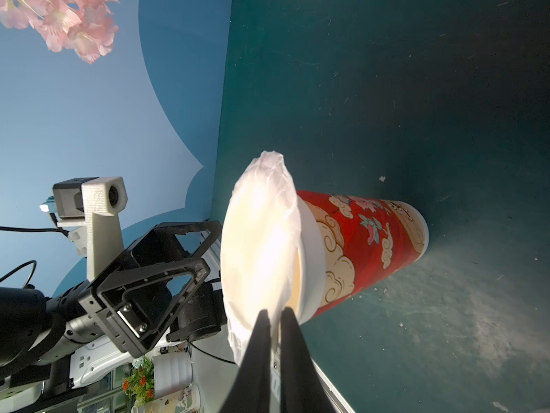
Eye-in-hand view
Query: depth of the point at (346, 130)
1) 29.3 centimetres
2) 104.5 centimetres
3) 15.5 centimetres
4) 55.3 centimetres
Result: 1) 29.3 centimetres
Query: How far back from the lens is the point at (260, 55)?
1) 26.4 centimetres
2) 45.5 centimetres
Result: 2) 45.5 centimetres
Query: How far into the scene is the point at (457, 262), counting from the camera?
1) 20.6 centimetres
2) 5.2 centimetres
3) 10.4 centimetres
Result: 1) 20.6 centimetres
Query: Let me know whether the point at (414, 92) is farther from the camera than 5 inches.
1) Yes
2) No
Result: 1) Yes
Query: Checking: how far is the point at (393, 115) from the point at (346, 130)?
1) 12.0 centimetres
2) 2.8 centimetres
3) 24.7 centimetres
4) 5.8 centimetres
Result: 4) 5.8 centimetres
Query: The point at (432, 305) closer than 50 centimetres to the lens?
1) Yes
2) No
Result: 1) Yes
